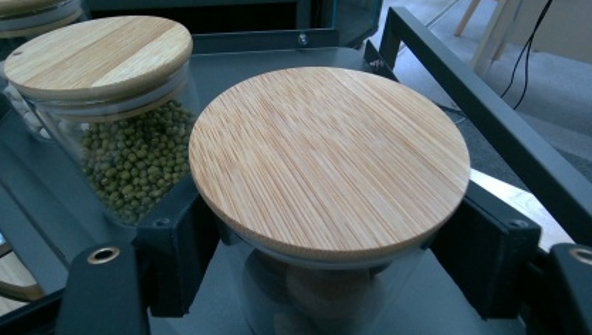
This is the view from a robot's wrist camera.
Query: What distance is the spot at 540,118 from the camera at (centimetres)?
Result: 141.4 cm
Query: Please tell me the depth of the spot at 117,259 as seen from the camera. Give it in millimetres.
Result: 62 mm
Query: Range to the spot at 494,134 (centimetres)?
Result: 14.3 cm
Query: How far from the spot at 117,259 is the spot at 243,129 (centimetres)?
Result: 3.9 cm
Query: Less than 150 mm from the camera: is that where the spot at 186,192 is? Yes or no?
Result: yes
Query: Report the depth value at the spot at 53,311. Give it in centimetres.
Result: 6.0 cm
